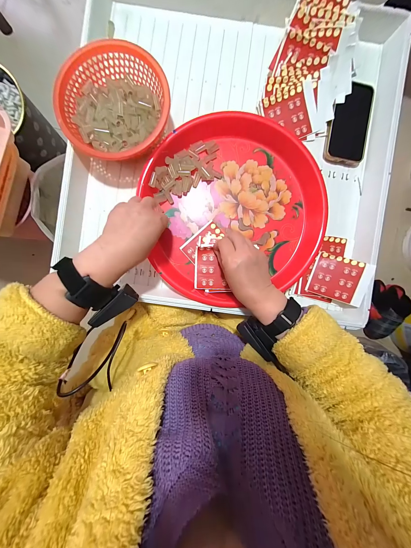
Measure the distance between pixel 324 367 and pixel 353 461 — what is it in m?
0.097

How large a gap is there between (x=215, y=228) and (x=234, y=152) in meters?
0.149

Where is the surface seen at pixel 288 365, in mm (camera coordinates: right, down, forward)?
(117, 130, 287)

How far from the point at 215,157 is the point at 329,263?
29.6 centimetres

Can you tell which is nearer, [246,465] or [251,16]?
[246,465]

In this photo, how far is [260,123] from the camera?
36.7 centimetres

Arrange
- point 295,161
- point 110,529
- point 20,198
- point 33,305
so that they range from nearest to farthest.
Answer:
point 110,529
point 33,305
point 295,161
point 20,198

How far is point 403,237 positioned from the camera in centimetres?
91.6

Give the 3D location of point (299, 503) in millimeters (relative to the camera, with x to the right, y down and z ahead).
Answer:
(69, 170, 150)

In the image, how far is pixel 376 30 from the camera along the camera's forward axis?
0.404 metres

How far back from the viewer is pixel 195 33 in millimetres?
388

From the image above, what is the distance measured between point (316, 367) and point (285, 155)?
362 mm

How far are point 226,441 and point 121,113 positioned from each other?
0.462 meters

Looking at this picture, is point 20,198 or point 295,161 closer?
point 295,161

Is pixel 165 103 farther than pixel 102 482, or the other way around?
pixel 165 103

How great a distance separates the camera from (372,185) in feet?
1.265

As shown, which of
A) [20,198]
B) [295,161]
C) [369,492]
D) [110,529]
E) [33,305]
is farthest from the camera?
[20,198]

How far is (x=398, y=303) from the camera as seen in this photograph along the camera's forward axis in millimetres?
832

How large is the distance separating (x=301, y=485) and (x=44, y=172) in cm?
80.4

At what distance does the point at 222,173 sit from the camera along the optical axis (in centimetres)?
38.4

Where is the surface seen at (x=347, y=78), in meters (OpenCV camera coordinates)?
(0.262, -0.362, 0.375)

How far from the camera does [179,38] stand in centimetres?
38.7

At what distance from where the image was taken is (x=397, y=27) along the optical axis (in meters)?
0.383
